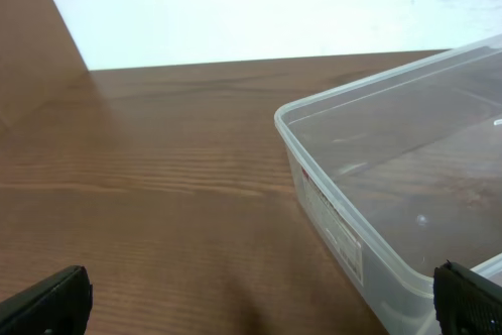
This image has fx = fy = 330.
Query: Looking down the gripper's axis, how far ahead of the tips is the container near x=442, y=149? Report lengths in centimeters. A rough figure will do. Reply in plain English.
Result: Only counting the approach direction, the container near x=442, y=149 is forward of the fingertip plane by 26 cm.
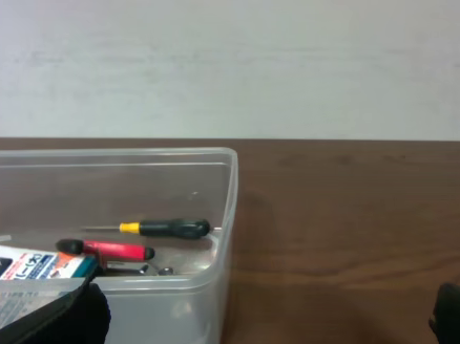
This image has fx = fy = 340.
Query: Looking down the gripper's axis, how far ahead of the tips is the container near x=17, y=197? Report lengths in centimeters. A rough figure will do. Reply in plain English.
Result: Only counting the approach direction, the container near x=17, y=197 is forward of the fingertip plane by 25 cm.
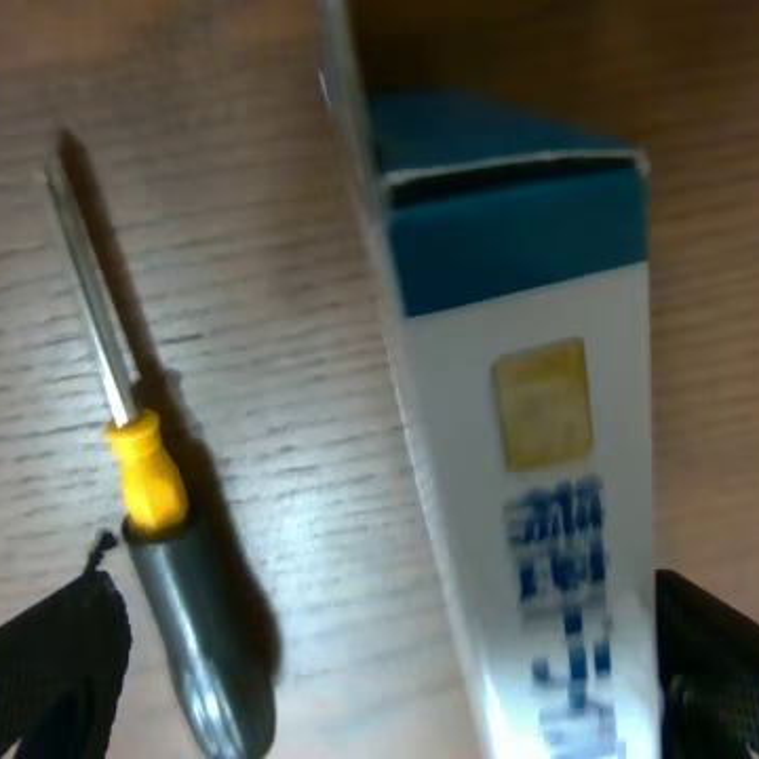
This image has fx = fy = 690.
Query: Looking down the gripper's axis, how far ahead of the tips is the screwdriver near x=220, y=677? Report lengths in centimeters. A rough figure will do. Reply in plain English.
Result: Only counting the approach direction, the screwdriver near x=220, y=677 is forward of the fingertip plane by 4 cm.
